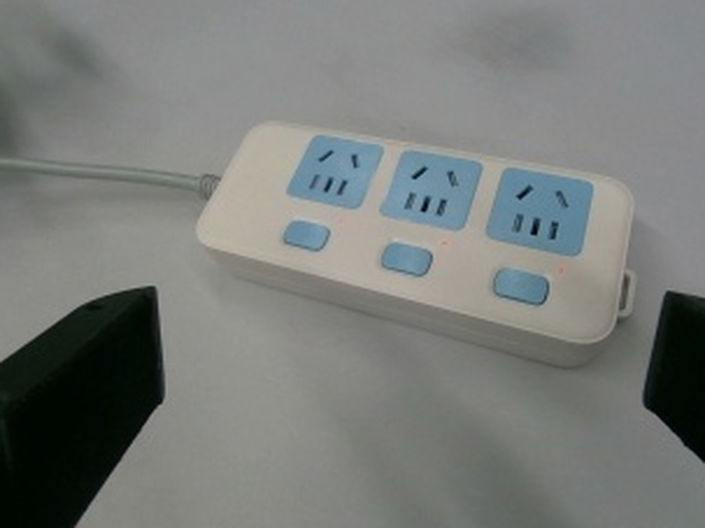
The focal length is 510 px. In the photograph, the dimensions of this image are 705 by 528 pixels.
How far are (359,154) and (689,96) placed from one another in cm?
16.0

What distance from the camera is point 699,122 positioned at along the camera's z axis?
0.230 meters

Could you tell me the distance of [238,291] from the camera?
0.229 m

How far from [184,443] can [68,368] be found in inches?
5.85

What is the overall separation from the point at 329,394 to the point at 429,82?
17.3 cm

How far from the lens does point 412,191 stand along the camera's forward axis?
0.203 metres

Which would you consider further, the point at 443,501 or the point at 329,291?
the point at 329,291

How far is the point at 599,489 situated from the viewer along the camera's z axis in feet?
0.550

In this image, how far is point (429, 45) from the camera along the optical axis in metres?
0.285

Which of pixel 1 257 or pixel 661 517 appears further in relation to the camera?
pixel 1 257

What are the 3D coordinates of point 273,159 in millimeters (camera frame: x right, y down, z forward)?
(-35, -46, 224)

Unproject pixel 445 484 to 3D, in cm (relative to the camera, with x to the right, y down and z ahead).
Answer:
(3.3, 7.8, 17.7)

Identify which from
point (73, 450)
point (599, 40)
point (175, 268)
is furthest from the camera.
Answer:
point (599, 40)

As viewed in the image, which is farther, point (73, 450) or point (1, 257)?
point (1, 257)

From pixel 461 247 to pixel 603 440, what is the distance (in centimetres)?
8.3

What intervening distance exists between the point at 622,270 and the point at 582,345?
0.102ft

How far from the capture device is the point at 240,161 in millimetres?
227

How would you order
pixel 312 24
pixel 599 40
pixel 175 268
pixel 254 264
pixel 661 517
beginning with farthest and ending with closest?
pixel 312 24 > pixel 599 40 > pixel 175 268 > pixel 254 264 > pixel 661 517

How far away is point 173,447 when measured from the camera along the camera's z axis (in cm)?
20.0

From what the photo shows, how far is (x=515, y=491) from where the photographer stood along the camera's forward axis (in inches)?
6.76

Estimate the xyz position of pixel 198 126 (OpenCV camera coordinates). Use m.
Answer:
(-0.087, -0.078, 0.287)

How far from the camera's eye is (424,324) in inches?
7.82

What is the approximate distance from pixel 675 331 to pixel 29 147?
34.2 centimetres
